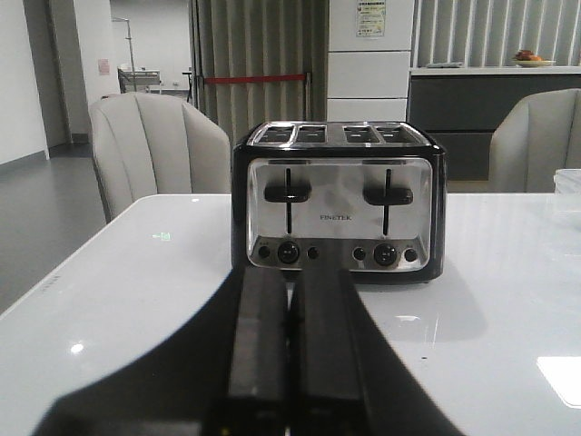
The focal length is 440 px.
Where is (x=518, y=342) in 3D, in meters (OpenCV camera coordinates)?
(0.222, 0.142, 0.439)

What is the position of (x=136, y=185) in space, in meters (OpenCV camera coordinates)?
(-0.519, -0.040, 1.499)

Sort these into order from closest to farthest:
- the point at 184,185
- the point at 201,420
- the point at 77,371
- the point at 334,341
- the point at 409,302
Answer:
1. the point at 201,420
2. the point at 334,341
3. the point at 77,371
4. the point at 409,302
5. the point at 184,185

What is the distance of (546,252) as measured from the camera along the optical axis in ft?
2.103

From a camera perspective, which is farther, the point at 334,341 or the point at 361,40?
the point at 361,40

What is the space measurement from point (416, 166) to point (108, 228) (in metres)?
0.526

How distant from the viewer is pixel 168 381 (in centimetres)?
6.8

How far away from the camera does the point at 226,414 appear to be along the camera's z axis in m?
0.066

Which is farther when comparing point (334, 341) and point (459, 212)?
point (459, 212)

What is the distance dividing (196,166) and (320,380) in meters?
1.604

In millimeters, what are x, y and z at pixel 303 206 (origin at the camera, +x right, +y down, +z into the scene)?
(15, 10, 523)

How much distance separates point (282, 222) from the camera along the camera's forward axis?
1.739 feet

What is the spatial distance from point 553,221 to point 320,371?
0.816 meters

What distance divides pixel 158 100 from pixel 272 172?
1187 millimetres

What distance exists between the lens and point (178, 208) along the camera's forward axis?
2.807 feet

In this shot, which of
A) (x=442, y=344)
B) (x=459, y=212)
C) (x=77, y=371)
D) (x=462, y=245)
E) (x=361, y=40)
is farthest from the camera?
(x=361, y=40)

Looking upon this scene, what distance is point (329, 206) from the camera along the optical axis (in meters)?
0.522

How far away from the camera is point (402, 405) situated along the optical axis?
0.226ft

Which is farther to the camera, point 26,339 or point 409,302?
point 409,302

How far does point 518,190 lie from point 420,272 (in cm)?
129.5

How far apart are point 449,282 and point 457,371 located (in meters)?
0.179

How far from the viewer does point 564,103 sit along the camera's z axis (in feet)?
5.128

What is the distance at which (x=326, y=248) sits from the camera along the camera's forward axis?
53.3cm
